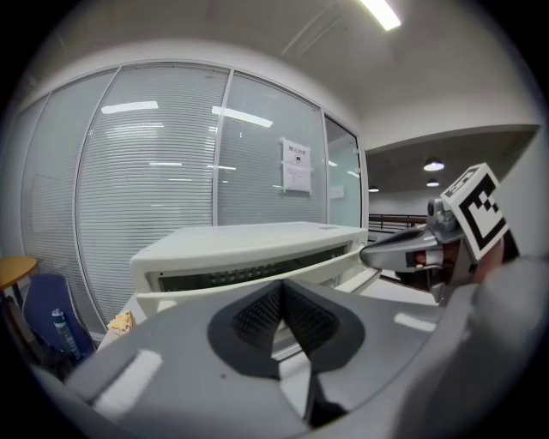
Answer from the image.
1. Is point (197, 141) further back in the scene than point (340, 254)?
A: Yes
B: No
A
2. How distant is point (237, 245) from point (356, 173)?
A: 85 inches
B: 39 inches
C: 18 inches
A
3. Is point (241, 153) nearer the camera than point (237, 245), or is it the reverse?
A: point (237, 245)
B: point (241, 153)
A
